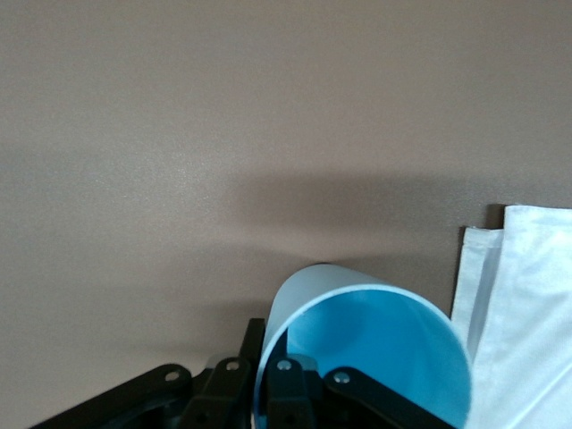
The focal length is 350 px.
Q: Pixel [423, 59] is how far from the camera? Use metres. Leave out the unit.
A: 0.19
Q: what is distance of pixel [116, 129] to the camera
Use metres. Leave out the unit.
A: 0.19
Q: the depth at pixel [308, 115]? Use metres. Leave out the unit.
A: 0.19
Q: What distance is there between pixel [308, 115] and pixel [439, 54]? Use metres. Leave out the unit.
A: 0.08
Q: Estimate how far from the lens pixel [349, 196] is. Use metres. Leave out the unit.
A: 0.19
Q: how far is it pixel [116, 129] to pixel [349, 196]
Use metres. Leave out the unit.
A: 0.13
